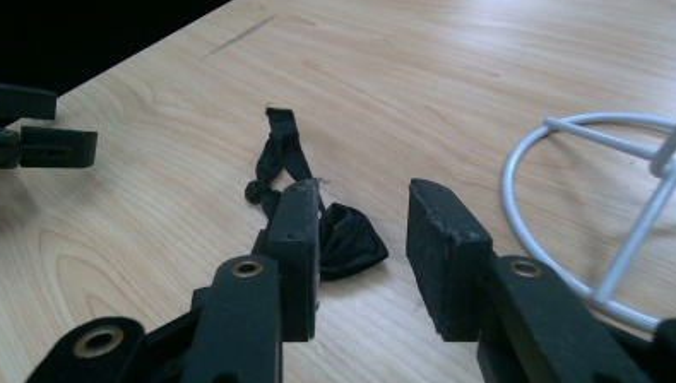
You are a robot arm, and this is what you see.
Query: Of the surface at [380, 43] and the surface at [671, 240], which one is farther from the camera?
Result: I think the surface at [380, 43].
Query: How far does the camera sit from the surface at [426, 132]?
Result: The depth is 24.1 cm.
Query: What's the depth to the surface at [668, 264]?
Result: 16.9 cm or so.
Query: For this image, determine the depth of the surface at [473, 207].
Result: I'd say 20.1 cm.
Query: How far does the camera sit from the surface at [243, 272]?
Result: 7.2 cm.
